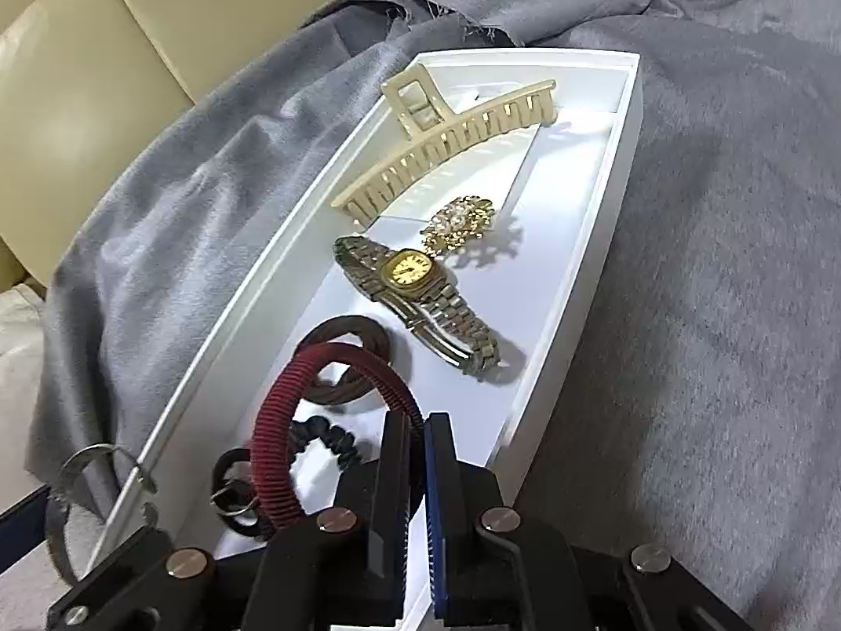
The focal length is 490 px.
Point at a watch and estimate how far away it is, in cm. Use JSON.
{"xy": [408, 281], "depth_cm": 20.8}
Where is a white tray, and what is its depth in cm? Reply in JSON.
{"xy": [534, 281], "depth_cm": 19.9}
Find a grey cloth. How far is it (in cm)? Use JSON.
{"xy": [795, 395], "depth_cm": 13.7}
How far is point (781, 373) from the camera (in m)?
0.144
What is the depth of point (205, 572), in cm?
6.2
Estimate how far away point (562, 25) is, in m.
0.337
